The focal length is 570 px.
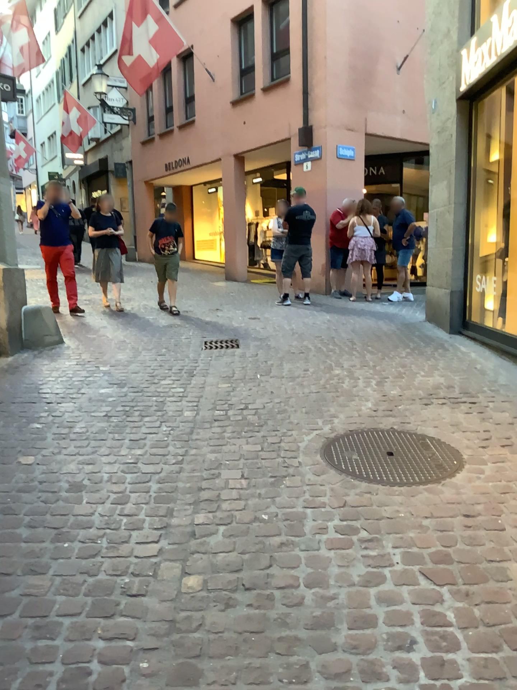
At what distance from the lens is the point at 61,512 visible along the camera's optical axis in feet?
8.02

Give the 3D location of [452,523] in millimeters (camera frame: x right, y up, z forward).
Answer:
(770, -732, 2260)

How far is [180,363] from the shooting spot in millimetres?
4805

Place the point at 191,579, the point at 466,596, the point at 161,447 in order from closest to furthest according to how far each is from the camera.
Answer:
the point at 466,596, the point at 191,579, the point at 161,447

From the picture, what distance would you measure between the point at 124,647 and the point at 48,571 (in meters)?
0.51

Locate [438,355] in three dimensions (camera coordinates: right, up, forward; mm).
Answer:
(1545, -156, 4871)

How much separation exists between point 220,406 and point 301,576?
1.87 meters

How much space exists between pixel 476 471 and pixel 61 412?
249 cm

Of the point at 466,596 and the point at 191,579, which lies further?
the point at 191,579

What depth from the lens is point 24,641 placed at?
5.61ft

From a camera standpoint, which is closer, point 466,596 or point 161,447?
point 466,596

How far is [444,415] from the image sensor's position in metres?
3.48

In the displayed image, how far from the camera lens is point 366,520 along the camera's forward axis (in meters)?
2.31

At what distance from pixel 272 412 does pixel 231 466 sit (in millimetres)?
803

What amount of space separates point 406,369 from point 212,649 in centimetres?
319

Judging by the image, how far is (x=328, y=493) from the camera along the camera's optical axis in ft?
8.39

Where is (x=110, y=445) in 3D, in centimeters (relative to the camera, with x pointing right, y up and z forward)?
(-81, -59, 315)

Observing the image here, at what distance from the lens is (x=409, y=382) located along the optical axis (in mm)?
4152

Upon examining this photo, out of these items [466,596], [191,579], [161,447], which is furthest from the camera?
[161,447]

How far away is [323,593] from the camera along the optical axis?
6.15ft

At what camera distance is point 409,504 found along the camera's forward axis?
2.43 m

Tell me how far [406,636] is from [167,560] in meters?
0.88
